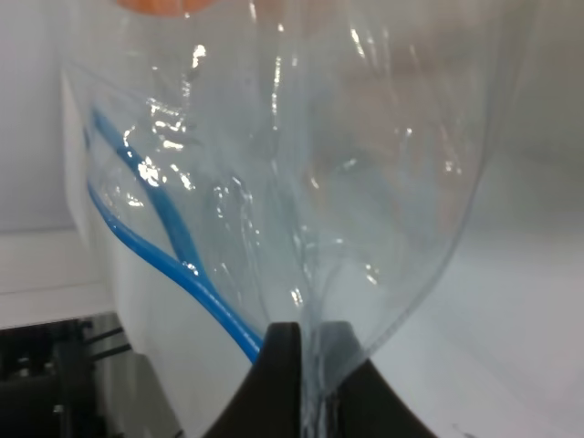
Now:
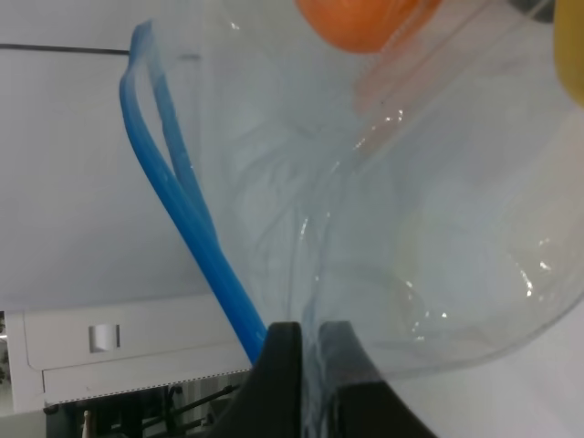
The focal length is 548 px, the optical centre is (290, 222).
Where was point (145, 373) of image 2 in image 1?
[13, 312]
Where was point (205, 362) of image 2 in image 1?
[82, 301]
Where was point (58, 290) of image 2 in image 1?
out of view
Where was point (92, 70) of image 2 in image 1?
out of view
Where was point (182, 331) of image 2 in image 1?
[52, 269]
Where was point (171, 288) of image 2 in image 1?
[33, 223]
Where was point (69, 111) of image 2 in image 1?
out of view
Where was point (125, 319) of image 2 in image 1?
out of view
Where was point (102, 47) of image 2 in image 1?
out of view
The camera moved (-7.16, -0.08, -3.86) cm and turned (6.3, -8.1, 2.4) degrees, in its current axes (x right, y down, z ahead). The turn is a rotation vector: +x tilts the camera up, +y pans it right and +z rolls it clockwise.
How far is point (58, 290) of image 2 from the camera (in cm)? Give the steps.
Match in image 1: out of view, so can't triangulate
Depth by eye ≈ 92.4 cm
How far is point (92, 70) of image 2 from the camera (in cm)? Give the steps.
Match in image 1: out of view, so can't triangulate
Depth by eye ≈ 66.3 cm
